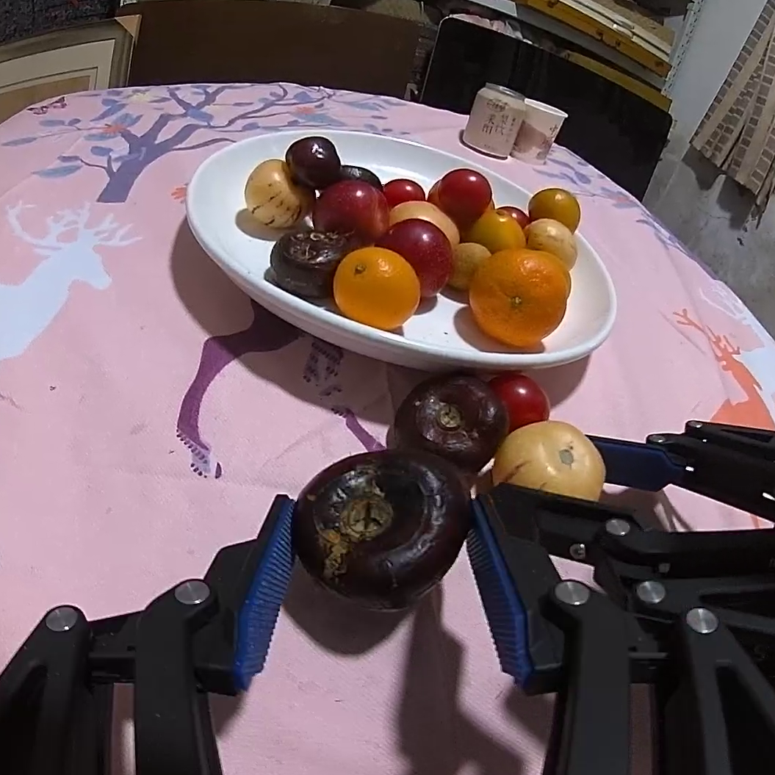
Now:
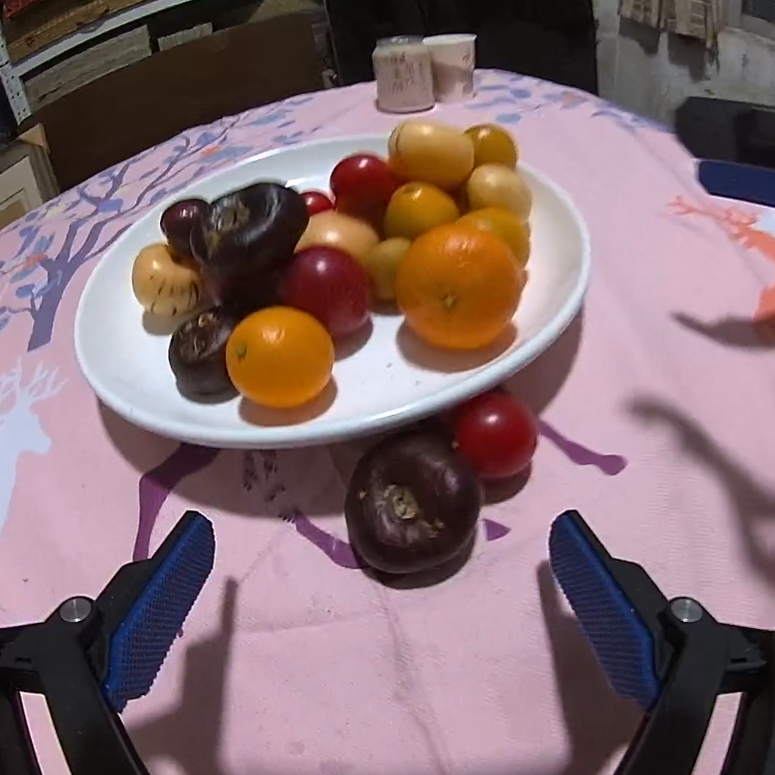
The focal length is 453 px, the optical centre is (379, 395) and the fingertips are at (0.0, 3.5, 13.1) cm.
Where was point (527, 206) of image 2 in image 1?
[571, 263]
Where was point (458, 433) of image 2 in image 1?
[498, 389]
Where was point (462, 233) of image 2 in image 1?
[540, 259]
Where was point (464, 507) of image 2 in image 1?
[496, 428]
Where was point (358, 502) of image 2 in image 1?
[412, 408]
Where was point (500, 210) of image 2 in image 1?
[555, 257]
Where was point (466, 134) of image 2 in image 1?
[545, 191]
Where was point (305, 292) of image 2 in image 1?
[409, 250]
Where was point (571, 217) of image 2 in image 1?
[607, 286]
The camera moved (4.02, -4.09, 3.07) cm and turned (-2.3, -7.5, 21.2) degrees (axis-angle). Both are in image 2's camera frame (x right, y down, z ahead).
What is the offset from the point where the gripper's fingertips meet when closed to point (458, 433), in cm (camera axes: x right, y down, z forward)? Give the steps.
Match in image 1: (498, 389)
Lens distortion: small
With the camera's turn undone = (498, 389) rotated by (2.3, 7.5, -21.2) degrees = (549, 315)
Parallax in y = 315 - 433 = -118 px
Pixels from centre = 315 - 395 = -80 px
Depth = (focal length * move down - pixels from centre * move ahead) / parallax = (453 * (-4.09) - (-80) * 3.07) / (-118) = (-1852.77 - (-245.6)) / (-118) = -1607.17 / (-118) = 13.6 cm
Right of the camera = (x - centre x) * depth / focal length = (458 - 379) * 13.6 / 453 = 2.4 cm
Down from the camera = (y - centre y) * depth / focal length = (433 - 395) * 13.6 / 453 = 1.1 cm
Offset = (right, down, depth) - fingertips = (2.4, 1.1, 13.6) - (0.0, 3.5, 13.1) = (2.4, -2.4, 0.5) cm
Would closing now pinch that exact spot? no
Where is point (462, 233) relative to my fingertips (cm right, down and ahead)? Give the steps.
Match in image 1: (540, 259)
Lens distortion: too large to triangulate
Depth by eye: about 15.0 cm
Right of the camera: about 2.9 cm
Down from the camera: about -5.7 cm
Offset = (right, down, depth) - fingertips = (2.9, -5.7, 15.0) - (0.0, 3.5, 13.1) = (2.9, -9.2, 1.9) cm
Would closing now pinch that exact spot? no
